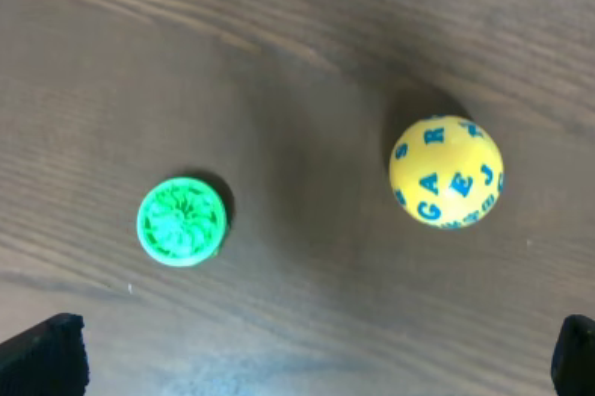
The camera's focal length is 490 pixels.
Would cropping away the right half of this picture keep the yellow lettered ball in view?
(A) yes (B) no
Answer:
B
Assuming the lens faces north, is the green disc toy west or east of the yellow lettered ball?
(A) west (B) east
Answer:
A
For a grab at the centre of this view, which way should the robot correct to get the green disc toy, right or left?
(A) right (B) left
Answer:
B
